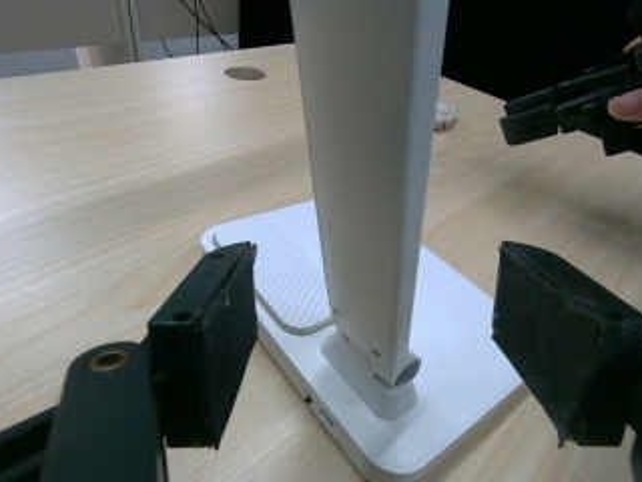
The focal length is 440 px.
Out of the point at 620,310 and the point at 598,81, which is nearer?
the point at 620,310

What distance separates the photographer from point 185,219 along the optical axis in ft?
0.960

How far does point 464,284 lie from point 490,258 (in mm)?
58

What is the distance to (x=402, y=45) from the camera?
0.254 feet

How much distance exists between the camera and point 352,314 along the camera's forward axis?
156 mm

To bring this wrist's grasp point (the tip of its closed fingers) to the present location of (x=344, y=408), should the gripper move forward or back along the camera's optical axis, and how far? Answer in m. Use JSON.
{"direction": "forward", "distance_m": 0.064}

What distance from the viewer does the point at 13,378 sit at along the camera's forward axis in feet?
0.630

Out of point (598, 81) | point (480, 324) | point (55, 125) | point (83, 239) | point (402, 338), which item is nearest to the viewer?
point (402, 338)

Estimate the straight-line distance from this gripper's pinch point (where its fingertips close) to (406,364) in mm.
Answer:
64

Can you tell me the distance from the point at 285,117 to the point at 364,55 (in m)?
0.369

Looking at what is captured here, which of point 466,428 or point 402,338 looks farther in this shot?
point 466,428

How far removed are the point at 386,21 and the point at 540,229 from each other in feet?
0.977

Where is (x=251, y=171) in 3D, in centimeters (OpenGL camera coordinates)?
(-5.5, 5.5, -35.0)

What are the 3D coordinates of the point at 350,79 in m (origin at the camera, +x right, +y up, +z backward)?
(0.006, 0.035, -0.093)

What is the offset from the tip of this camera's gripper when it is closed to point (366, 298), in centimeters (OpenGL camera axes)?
(0.0, -1.1, -2.8)

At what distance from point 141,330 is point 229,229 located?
2.83 inches

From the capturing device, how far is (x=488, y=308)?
235mm

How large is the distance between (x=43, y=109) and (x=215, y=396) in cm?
42.1

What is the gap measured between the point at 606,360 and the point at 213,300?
65mm

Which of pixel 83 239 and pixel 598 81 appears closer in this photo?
pixel 83 239

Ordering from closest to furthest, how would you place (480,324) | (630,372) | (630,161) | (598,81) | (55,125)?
(630,372) < (480,324) < (598,81) < (55,125) < (630,161)

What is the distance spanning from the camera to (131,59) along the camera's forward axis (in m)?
1.620

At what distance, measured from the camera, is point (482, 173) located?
1.281 ft

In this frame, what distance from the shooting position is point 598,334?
6.6cm

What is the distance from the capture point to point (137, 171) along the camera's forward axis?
1.089 feet

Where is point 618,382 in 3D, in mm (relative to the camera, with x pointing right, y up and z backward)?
(48, -23, -67)

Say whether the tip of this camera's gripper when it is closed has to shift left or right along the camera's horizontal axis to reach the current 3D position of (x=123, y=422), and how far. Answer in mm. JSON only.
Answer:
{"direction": "left", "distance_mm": 40}
